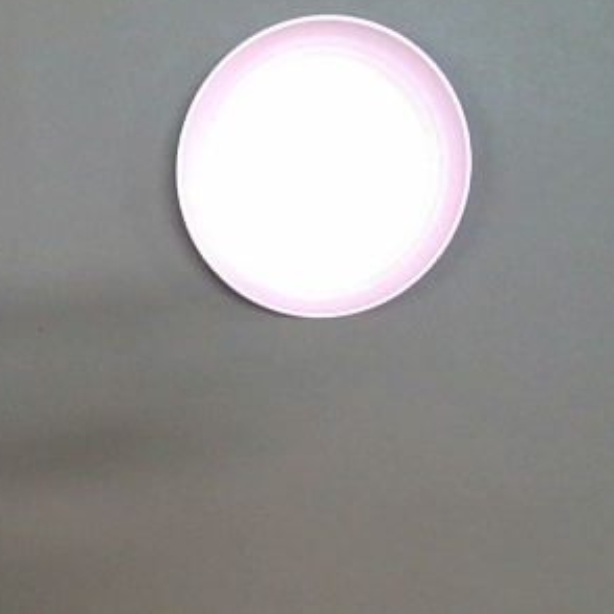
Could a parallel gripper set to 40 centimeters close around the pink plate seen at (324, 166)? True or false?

True

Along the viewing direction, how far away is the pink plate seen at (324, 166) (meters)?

Looks like 0.549 meters.

